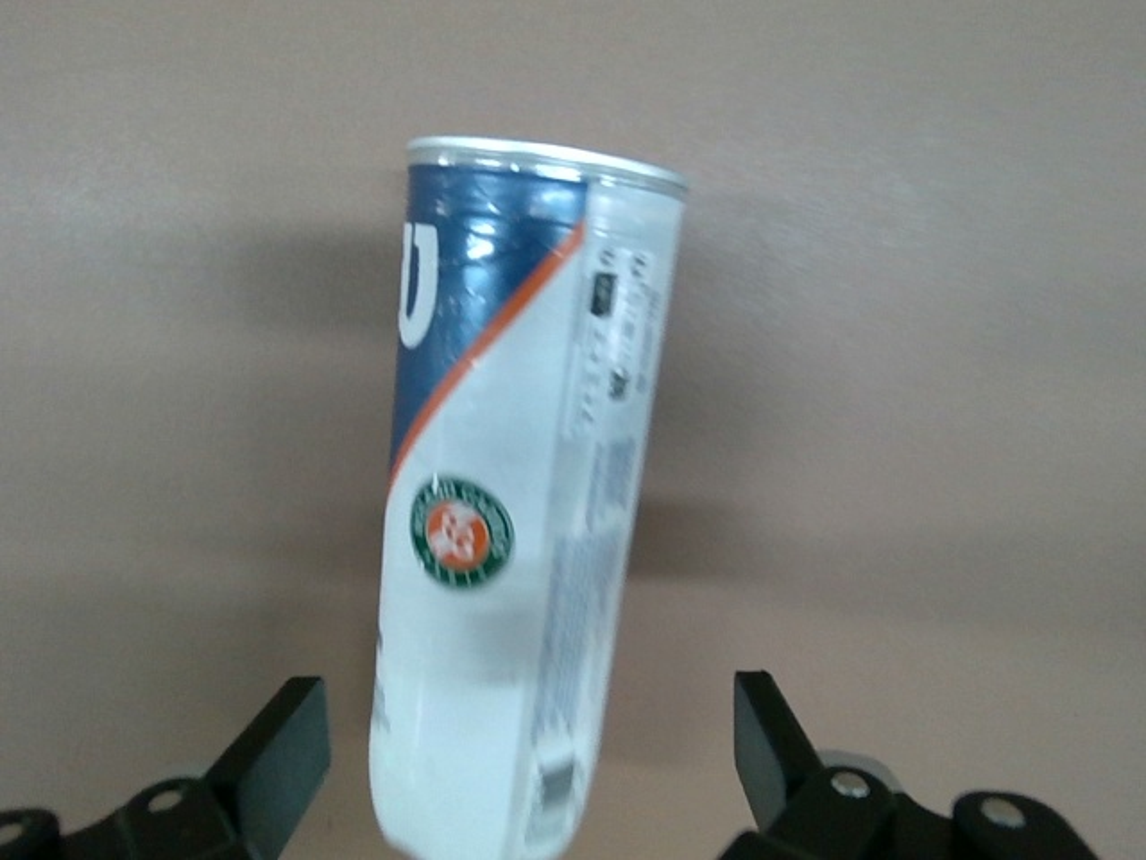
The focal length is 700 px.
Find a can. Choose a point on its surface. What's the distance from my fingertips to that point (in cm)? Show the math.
Where the fingertips would meet: pixel (531, 685), depth ≈ 16.4 cm
Can: pixel (539, 246), depth ≈ 15.2 cm
Forward = object depth - fingertip depth = 15.2 - 16.4 = -1.2 cm
Right of the fingertips ≈ 0.3 cm
Down from the fingertips ≈ -10.1 cm
Straight-line distance = sqrt(forward^2 + right^2 + down^2) = sqrt((-1.2)^2 + 0.3^2 + (-10.1)^2) = 10.2 cm
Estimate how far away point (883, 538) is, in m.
0.24
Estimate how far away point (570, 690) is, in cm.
18.4
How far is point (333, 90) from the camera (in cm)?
21.8
